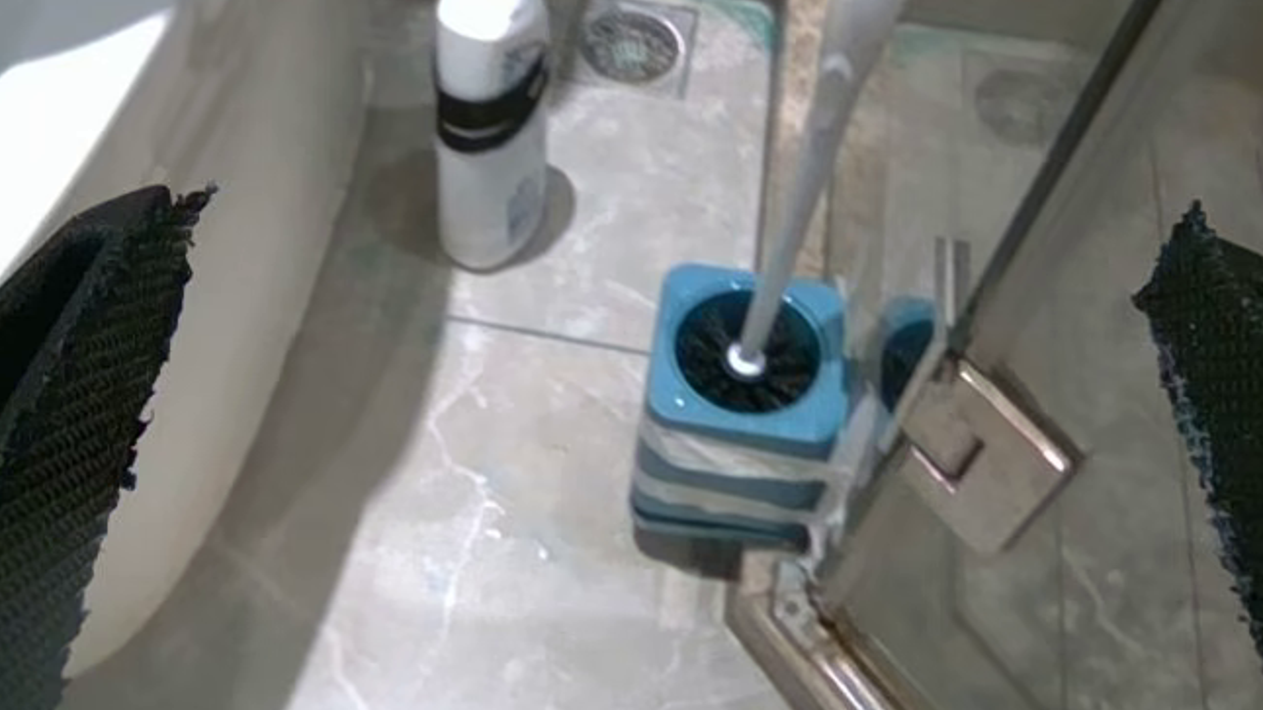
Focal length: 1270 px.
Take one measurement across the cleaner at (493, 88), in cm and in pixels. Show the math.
Physical size: about 6.9 cm
Edge pixels: (436, 88), (546, 88)
Apparent size = 546 - 436 = 110 px
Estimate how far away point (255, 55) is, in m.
0.516
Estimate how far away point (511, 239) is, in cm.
85.8
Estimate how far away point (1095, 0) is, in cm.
35.7
